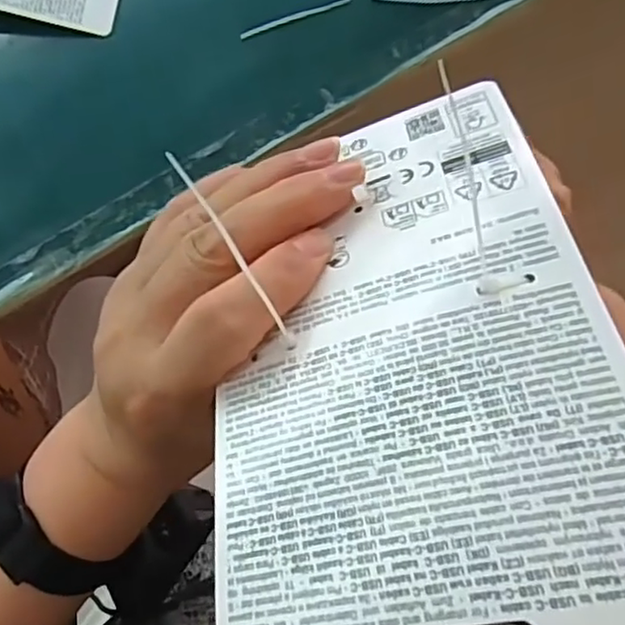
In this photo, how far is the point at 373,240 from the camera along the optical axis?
195mm

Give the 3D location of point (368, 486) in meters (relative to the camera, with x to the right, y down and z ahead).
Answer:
(0.012, 0.040, 0.148)

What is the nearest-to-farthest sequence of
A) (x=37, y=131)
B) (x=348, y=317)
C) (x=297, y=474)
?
(x=297, y=474) < (x=348, y=317) < (x=37, y=131)

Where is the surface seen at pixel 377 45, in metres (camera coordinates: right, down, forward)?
(0.036, -0.156, 0.395)

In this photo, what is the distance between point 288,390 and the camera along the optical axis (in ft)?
0.566

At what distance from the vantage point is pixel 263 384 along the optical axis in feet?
0.580

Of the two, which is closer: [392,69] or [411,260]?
[411,260]

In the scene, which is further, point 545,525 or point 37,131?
point 37,131

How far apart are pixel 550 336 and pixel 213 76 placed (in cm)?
30.0

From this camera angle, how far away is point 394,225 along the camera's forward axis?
195 millimetres

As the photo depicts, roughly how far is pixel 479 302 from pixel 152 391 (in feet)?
0.310

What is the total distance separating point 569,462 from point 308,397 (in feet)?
0.204

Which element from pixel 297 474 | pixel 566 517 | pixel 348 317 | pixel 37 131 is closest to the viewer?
pixel 566 517

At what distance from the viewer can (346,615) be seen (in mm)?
133

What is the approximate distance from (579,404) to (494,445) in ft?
0.065

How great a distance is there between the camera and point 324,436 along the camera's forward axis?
0.160 meters

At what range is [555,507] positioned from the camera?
5.28 inches

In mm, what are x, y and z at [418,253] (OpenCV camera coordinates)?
(29, -16, 185)

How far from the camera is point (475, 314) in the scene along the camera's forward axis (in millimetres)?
167

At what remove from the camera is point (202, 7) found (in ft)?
1.299

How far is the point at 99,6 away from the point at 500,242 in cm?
32.7

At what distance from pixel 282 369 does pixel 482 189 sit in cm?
7.6
